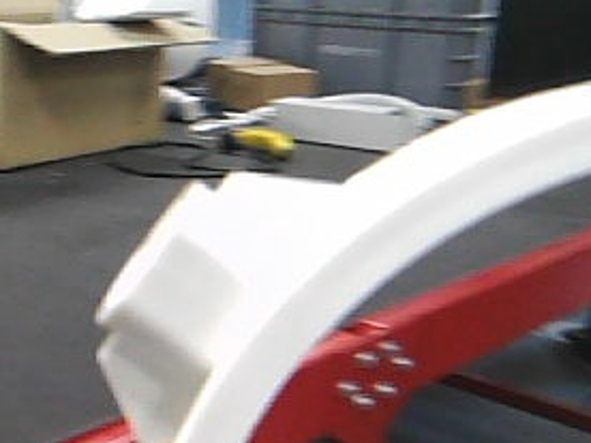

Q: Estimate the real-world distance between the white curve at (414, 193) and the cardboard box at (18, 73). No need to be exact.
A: 2081 mm.
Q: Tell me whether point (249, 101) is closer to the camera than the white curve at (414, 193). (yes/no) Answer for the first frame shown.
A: No.
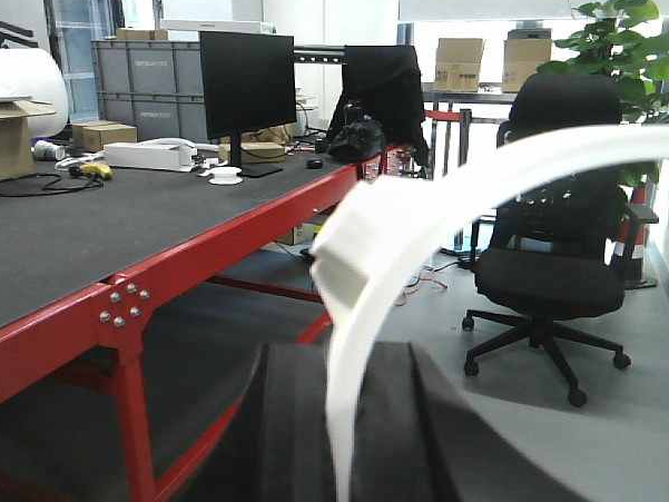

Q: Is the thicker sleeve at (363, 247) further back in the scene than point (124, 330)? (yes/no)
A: No.
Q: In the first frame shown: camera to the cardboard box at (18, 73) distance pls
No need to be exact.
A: 2082 mm.
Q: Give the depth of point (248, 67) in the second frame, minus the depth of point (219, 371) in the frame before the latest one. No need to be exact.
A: 1671 mm.
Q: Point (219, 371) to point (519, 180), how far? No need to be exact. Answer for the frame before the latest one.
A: 32 mm.
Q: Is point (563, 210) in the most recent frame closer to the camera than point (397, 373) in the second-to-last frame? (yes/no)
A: No.
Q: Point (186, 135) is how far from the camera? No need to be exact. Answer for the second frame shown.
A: 2338 mm.
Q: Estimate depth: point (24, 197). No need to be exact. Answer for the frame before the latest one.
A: 1933 mm.
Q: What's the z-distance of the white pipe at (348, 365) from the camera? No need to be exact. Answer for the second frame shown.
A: 89 mm.
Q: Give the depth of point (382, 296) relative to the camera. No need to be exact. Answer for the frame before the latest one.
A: 1142 mm.
